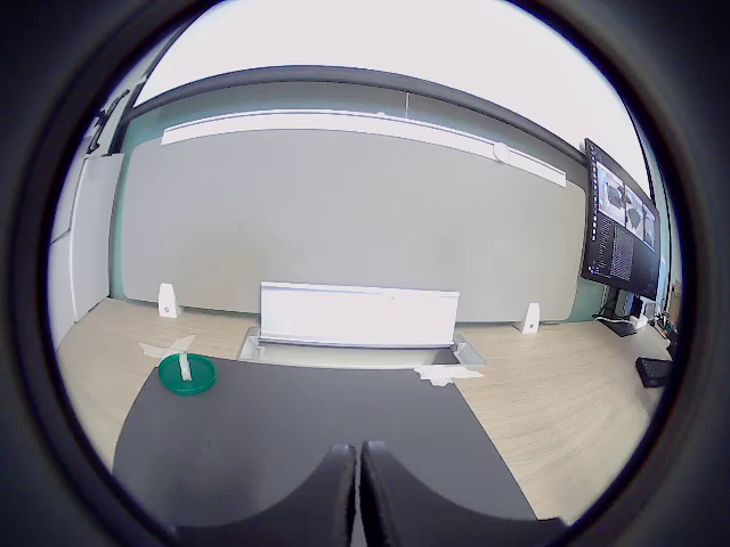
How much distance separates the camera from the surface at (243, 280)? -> 48cm
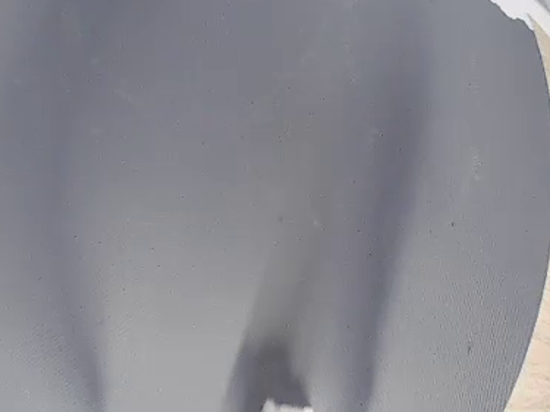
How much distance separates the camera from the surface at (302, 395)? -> 9cm
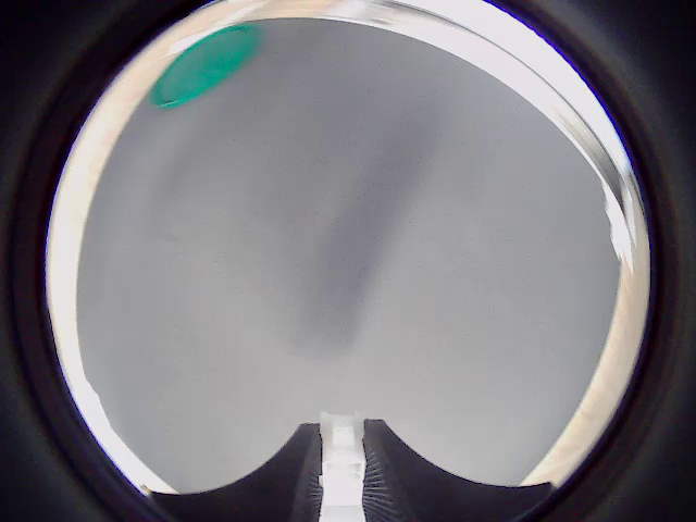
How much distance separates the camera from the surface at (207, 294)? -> 11cm
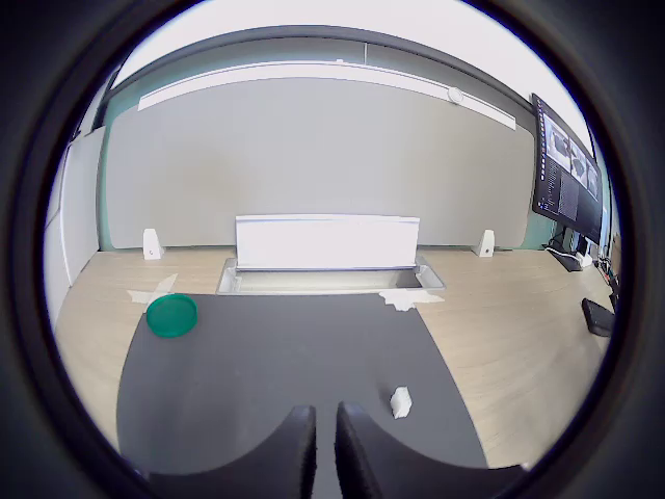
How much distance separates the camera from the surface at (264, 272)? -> 49cm
